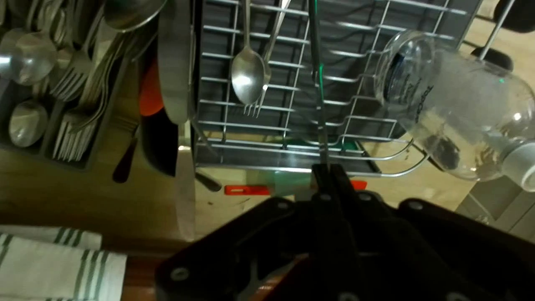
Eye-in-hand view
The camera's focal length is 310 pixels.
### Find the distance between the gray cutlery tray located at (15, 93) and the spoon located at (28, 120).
0.036m

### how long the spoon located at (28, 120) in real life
0.064m

